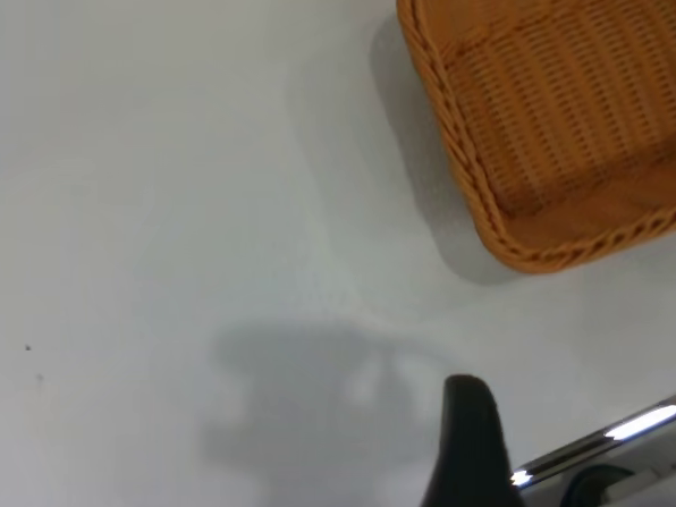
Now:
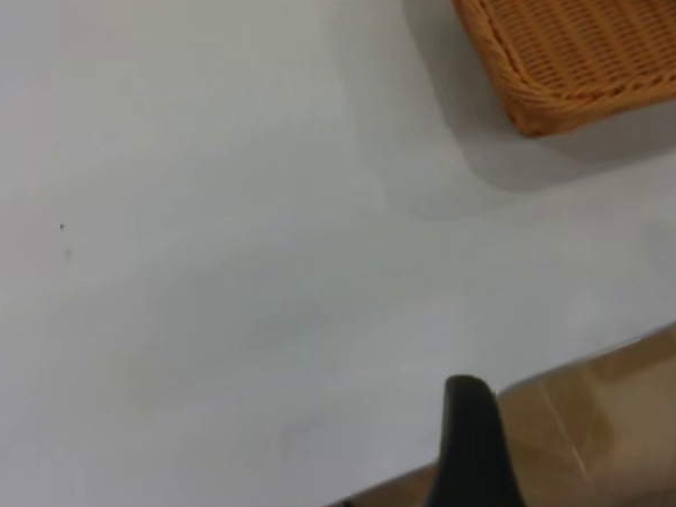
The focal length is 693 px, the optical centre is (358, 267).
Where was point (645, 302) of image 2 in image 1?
[609, 400]
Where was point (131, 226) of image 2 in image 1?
[99, 345]
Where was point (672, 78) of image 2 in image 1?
[654, 226]
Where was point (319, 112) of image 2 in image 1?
[285, 200]
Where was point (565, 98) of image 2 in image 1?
[544, 259]
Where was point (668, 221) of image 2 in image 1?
[636, 312]
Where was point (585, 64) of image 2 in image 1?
[565, 148]
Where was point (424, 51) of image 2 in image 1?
[395, 118]
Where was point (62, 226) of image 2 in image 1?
[29, 348]
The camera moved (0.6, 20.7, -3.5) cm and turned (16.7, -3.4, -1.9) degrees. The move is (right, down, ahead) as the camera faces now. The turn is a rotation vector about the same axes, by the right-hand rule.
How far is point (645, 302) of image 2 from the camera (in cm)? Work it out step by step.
Same point in image 1: (609, 400)
Lens distortion: small
Corrected for the turn = (609, 400) rotated by (-16.7, 3.4, 1.9) degrees = (679, 646)
Parallax in y = 646 - 302 = 344 px
Pixels from centre = 646 - 267 = 379 px
Depth = (focal length * move down - pixels from centre * move ahead) / parallax = (693 * 20.7 - 379 * (-3.5)) / 344 = (14345.1 - (-1326.5)) / 344 = 15671.6 / 344 = 45.6 cm
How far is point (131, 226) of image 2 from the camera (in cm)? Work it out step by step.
Same point in image 1: (99, 345)
Lens distortion: small
Corrected for the turn = (99, 345) rotated by (-16.7, 3.4, 1.9) degrees = (121, 550)
Parallax in y = 550 - 226 = 324 px
Pixels from centre = 550 - 267 = 283 px
Depth = (focal length * move down - pixels from centre * move ahead) / parallax = (693 * 20.7 - 283 * (-3.5)) / 324 = (14345.1 - (-990.5)) / 324 = 15335.6 / 324 = 47.3 cm
